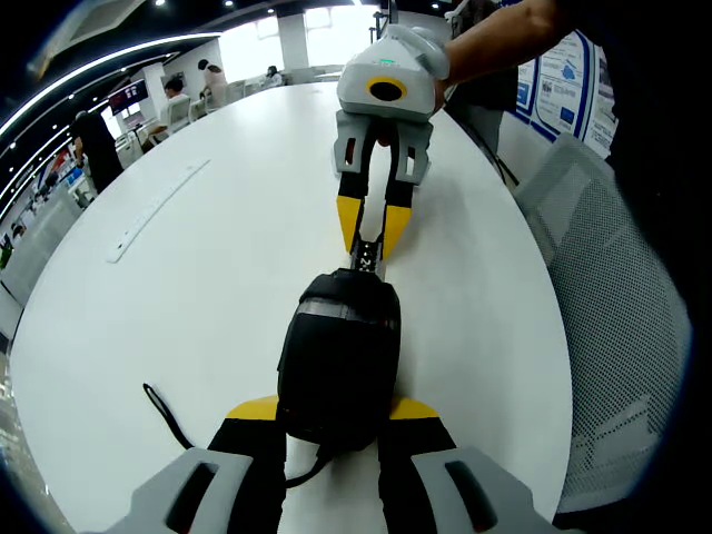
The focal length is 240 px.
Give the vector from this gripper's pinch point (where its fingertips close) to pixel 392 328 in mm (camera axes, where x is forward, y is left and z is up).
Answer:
(-35, -13, 42)

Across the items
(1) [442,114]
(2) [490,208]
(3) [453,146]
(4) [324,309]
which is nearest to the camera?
(4) [324,309]

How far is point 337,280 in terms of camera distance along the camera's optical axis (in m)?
0.09

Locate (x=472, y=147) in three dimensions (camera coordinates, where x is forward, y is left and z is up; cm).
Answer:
(40.0, -27.9, 29.6)

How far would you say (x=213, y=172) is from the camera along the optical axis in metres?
0.35

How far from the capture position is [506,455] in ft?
0.35

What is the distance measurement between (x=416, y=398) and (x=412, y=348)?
3.7 centimetres

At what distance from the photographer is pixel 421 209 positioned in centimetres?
25.6

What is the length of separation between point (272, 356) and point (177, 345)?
94 mm

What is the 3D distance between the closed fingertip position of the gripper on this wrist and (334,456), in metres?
0.05

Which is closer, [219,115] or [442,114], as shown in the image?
[442,114]

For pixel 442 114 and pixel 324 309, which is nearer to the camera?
pixel 324 309

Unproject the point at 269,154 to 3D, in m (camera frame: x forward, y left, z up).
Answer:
(0.373, 0.137, 0.235)

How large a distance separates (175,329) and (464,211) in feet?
1.12

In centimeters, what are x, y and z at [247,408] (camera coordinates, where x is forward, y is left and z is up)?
(8.6, 4.2, -5.4)

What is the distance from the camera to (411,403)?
0.09 m

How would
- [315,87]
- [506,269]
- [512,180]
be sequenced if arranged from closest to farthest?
[506,269]
[315,87]
[512,180]

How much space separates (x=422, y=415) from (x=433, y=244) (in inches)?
6.99

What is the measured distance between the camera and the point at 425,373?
15.2cm

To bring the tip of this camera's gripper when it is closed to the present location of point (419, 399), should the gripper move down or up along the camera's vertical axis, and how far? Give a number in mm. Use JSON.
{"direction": "down", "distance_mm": 21}

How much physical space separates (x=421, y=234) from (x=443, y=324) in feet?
0.33

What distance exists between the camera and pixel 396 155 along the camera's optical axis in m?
0.19

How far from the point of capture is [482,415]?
5.06 inches

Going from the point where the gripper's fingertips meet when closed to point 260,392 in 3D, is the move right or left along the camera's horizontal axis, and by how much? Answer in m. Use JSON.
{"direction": "left", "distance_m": 0.063}

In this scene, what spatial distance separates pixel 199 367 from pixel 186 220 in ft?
0.72

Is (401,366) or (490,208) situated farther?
(490,208)

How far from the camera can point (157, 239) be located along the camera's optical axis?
0.25 meters
